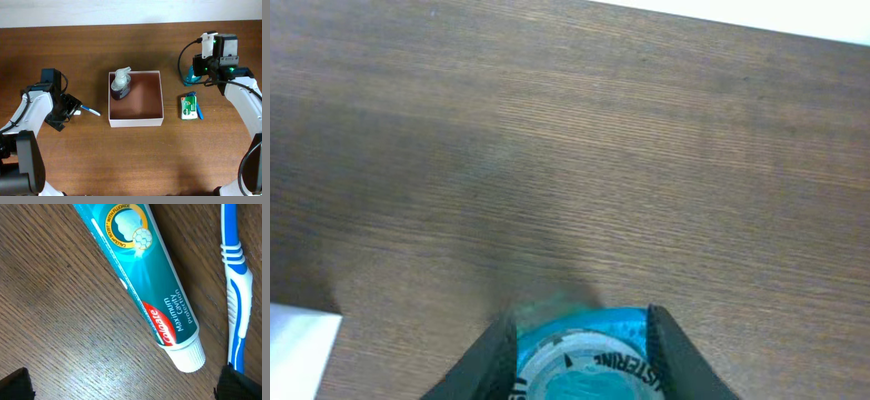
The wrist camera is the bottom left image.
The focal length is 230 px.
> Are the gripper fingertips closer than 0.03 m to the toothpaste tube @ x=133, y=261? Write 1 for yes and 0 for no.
0
